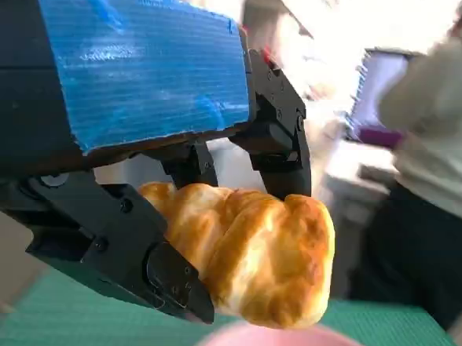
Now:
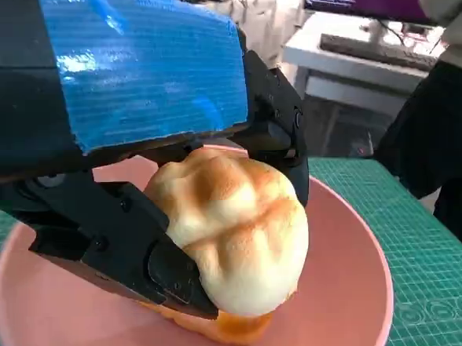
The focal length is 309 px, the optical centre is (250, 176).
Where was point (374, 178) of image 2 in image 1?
[425, 335]
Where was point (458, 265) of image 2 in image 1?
out of view
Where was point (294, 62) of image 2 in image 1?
[332, 189]
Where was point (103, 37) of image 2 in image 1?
on the gripper
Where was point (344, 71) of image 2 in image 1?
[381, 201]
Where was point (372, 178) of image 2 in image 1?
[423, 334]
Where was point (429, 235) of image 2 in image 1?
out of view
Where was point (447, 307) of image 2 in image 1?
out of view
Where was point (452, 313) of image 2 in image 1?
out of view
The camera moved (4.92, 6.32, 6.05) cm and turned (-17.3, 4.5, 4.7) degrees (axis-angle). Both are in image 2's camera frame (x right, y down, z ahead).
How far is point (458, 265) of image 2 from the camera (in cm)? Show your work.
Match in image 1: out of view, so can't triangulate
Estimated depth ≈ 31.6 cm
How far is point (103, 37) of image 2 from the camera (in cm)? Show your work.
Match in image 1: it moves with the camera, so can't triangulate
Estimated depth ≈ 5.5 cm
